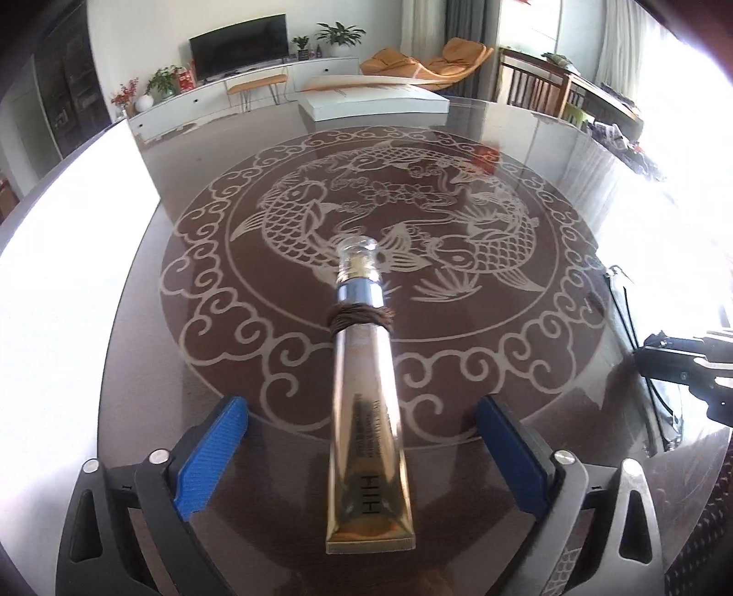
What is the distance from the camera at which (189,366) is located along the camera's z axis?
0.400 feet

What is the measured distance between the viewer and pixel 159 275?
156mm

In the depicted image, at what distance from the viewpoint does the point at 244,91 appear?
165.8 cm

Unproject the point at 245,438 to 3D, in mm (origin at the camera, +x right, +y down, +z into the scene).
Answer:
(-48, 50, 105)

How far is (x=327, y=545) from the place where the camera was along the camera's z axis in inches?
3.17

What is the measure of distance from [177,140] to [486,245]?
47.4 centimetres

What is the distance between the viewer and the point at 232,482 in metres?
0.094

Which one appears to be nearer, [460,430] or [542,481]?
[542,481]

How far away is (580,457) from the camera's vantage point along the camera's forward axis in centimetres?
9.3

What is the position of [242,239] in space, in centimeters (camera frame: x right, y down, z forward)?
(-7.7, -5.2, 16.9)

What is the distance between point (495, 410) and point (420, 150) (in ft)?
0.812

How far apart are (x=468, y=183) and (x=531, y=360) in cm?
15.8

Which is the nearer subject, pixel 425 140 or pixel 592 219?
pixel 592 219

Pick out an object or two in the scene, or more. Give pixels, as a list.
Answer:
- gold tube (367,413)

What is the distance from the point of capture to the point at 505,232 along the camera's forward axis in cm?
17.2

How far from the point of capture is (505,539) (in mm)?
78

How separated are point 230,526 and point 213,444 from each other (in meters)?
0.044

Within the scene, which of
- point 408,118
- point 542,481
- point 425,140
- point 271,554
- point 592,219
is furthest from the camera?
point 408,118
